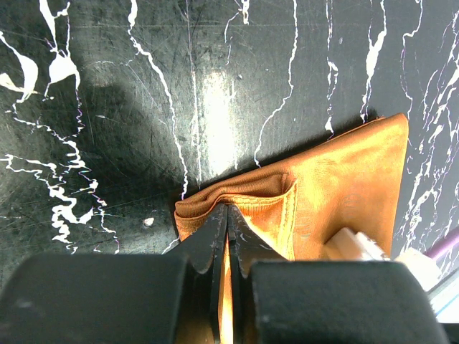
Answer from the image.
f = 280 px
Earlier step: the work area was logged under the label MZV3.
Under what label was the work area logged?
The work area was logged under the label MZV3.
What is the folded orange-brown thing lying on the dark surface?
It is a piece of cloth.
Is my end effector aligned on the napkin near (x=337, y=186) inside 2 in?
no
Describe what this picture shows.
A black gripper is at the edge of a folded orange-brown cloth on a dark, white-veined, marble-look surface, with a blurry pale and pink object at the right.
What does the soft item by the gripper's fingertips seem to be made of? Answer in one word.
Fabric
